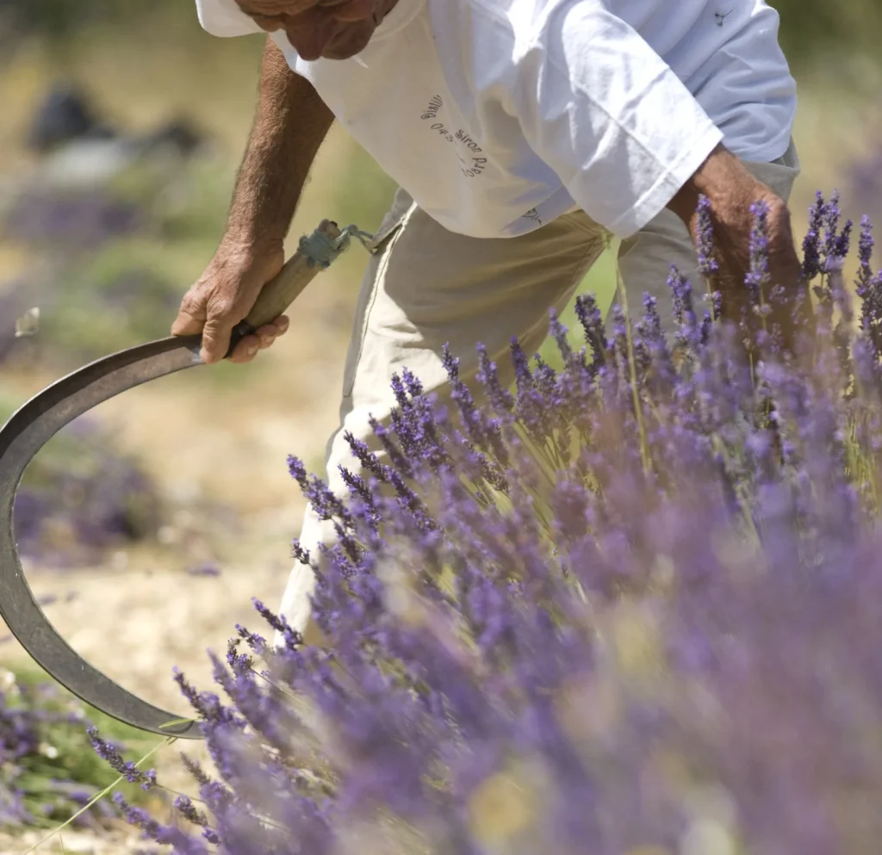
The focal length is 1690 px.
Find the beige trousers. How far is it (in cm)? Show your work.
Location: (478, 309)
Endpoints: (281, 605), (792, 147)
Size in the image = √((792 - 281)² + (605 - 147)²) = 686 px
Real size ≈ 66.0 cm
Depth = focal length · real size / size in the image = 1690 · 66.0 / 686 = 162.6 cm
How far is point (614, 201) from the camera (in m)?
1.299
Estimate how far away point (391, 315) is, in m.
1.656
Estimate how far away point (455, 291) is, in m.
1.630
